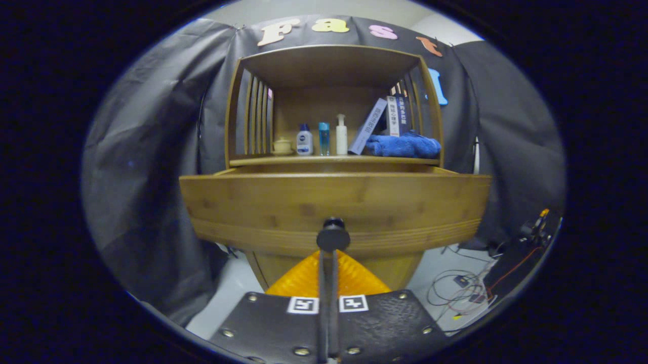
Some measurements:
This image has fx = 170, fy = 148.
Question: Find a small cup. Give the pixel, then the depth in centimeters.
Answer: 282,145, 58.8 cm

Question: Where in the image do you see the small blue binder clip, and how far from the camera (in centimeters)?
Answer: I can't answer that: there isn't a small blue binder clip in the photo.

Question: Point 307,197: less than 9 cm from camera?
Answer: no

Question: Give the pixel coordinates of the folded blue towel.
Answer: 402,145

